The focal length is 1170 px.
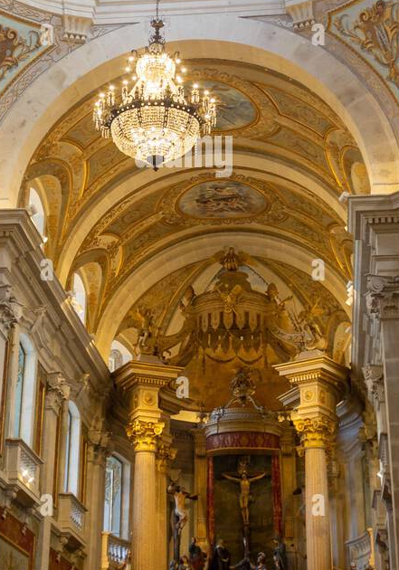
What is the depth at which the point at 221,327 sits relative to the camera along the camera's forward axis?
26.3m

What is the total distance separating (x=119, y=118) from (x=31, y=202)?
5.13 metres

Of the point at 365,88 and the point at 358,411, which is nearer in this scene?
the point at 365,88

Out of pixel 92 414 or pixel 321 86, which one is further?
pixel 92 414

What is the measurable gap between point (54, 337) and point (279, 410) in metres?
8.25

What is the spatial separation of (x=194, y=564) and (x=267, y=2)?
1336cm

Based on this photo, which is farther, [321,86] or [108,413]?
[108,413]

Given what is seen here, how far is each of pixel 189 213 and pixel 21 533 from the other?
904cm

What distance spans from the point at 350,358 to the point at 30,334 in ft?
28.2

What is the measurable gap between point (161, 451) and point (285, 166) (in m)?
6.82

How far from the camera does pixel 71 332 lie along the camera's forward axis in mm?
20705

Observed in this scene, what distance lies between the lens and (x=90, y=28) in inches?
684

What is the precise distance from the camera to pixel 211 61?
60.7 feet

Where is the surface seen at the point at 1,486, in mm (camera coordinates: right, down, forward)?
(-2694, 2724, 16158)

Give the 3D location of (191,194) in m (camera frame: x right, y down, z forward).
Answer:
(-0.17, -1.84, 23.71)

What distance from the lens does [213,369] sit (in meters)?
27.3

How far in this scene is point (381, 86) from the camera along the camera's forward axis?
1649 centimetres

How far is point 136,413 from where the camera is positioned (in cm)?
2421

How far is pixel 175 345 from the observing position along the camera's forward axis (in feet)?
87.3

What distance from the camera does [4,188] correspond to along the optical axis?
16627mm

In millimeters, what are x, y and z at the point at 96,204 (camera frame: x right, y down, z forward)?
(-1869, -1467, 21176)
